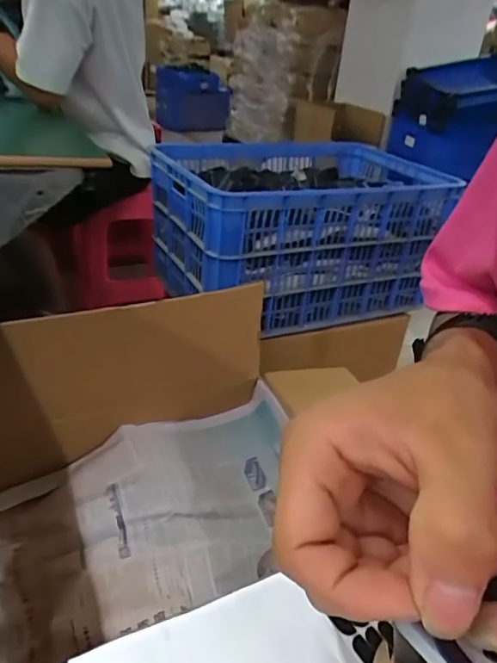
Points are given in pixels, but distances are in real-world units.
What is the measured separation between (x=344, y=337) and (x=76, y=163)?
2.040ft

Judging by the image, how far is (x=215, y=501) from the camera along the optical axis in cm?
76.1

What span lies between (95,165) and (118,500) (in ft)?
1.84

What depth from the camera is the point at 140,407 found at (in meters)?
0.83

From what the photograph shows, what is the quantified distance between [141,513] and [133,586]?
9.5 centimetres

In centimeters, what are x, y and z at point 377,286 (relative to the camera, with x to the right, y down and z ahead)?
(27.5, -9.7, 106.5)

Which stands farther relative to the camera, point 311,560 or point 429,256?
point 429,256

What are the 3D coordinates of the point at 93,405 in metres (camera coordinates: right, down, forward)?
(-0.247, 0.117, 0.790)

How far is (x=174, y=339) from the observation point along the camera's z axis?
0.78 metres

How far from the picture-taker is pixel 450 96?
2433mm

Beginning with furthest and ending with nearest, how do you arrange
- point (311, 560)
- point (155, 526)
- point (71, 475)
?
1. point (71, 475)
2. point (155, 526)
3. point (311, 560)

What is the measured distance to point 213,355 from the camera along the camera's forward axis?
2.737 feet

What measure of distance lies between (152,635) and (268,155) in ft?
3.75

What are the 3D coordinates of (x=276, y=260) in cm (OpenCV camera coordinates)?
(5.2, -13.1, 92.2)

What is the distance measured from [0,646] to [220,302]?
1.725ft

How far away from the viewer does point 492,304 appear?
0.33 metres

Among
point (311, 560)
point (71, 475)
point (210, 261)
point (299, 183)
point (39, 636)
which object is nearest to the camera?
point (311, 560)

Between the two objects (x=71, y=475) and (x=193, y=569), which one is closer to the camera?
(x=193, y=569)

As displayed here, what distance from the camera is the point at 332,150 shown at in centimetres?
126.5

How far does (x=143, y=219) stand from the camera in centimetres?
166.4

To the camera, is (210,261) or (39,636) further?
(210,261)

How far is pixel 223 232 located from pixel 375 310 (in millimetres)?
421

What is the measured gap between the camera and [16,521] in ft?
2.29
